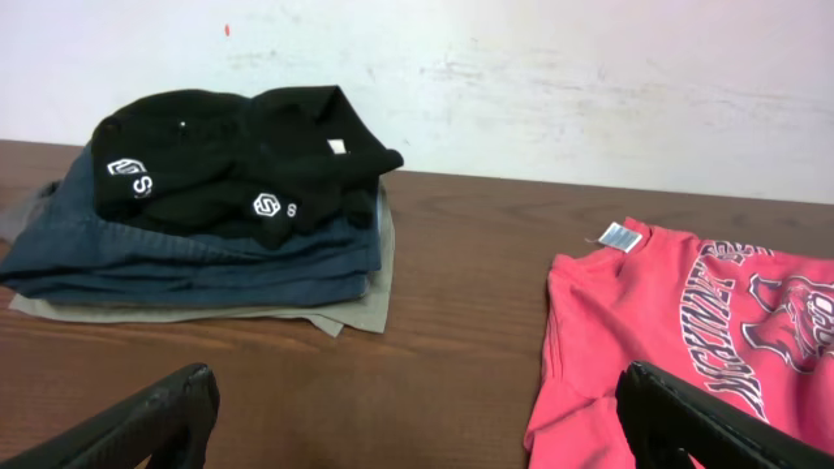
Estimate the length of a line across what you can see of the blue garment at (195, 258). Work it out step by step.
Real size ≈ 21.8 cm
Endpoints: (41, 217), (344, 299)
Size in the image = √((344 − 41)² + (299 − 217)²) = 314 px
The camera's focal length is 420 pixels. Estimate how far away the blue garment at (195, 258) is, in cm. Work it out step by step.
Distance = focal length × real size / size in the image = 420 × 21.8 / 314 = 29.2 cm
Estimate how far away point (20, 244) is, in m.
0.280
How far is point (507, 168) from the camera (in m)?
0.620
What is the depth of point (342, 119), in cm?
44.2
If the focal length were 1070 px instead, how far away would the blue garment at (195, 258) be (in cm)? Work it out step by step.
Distance = focal length × real size / size in the image = 1070 × 21.8 / 314 = 74.3 cm
